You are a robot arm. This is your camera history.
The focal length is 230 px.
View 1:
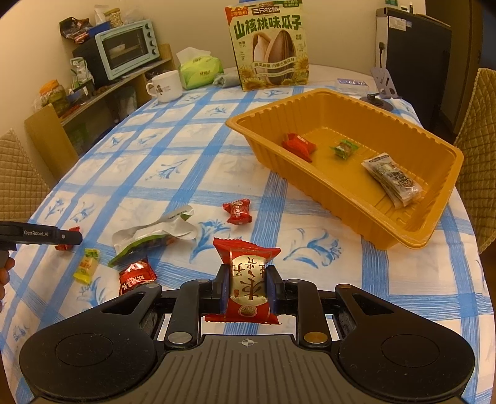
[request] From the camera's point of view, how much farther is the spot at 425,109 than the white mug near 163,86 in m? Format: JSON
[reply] {"answer_m": 0.144}
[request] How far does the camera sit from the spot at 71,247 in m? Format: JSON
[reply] {"answer_m": 0.271}
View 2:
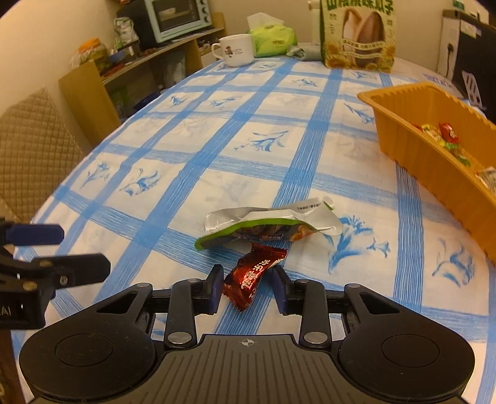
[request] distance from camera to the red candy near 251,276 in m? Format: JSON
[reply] {"answer_m": 0.140}
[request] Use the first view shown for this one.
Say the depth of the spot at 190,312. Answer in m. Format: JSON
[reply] {"answer_m": 0.069}
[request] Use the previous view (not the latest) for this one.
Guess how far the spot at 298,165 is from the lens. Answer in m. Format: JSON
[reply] {"answer_m": 0.216}
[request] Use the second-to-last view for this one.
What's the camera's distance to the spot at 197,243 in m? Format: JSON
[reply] {"answer_m": 0.252}
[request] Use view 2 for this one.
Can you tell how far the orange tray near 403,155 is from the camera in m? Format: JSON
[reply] {"answer_m": 0.210}
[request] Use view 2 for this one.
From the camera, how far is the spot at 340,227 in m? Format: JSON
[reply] {"answer_m": 0.170}
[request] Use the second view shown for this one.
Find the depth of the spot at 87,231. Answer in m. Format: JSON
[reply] {"answer_m": 0.234}
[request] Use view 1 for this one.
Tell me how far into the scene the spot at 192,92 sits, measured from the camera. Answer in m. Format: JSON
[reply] {"answer_m": 0.640}
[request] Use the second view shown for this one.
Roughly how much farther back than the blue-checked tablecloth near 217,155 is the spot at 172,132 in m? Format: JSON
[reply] {"answer_m": 0.059}
